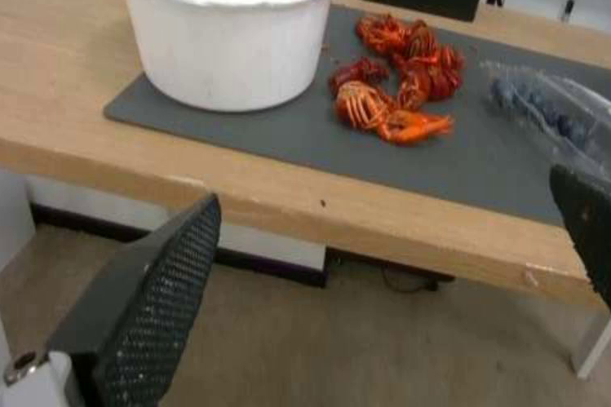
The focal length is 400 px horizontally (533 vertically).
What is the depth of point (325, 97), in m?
0.449
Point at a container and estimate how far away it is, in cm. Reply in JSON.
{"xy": [215, 12], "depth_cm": 33.9}
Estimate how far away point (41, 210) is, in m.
1.312
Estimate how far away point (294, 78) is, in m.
0.413
